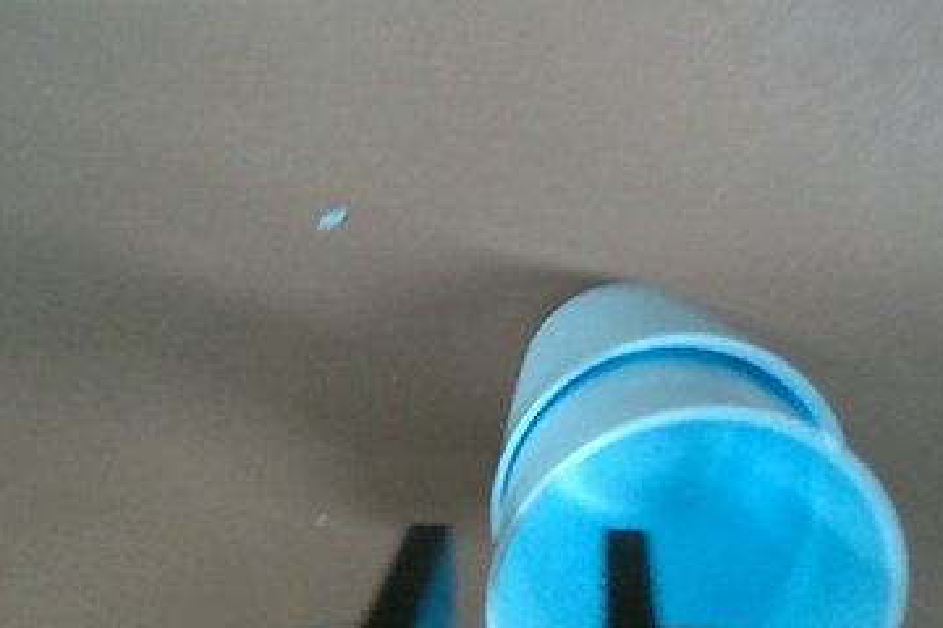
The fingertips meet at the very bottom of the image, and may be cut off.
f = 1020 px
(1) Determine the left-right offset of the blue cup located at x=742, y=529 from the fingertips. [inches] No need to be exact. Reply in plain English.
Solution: Something like 2 inches to the right.
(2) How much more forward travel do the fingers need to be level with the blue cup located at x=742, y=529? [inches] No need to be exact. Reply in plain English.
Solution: Something like 3 inches.
